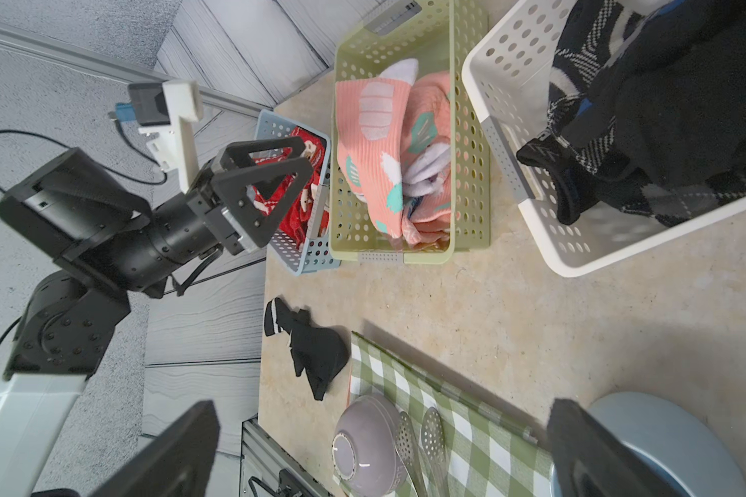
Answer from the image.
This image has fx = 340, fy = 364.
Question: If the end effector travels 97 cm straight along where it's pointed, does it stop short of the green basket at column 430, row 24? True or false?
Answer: False

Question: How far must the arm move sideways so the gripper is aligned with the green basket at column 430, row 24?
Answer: Right 5.4 cm

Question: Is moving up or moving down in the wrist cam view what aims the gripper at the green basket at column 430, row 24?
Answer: Up

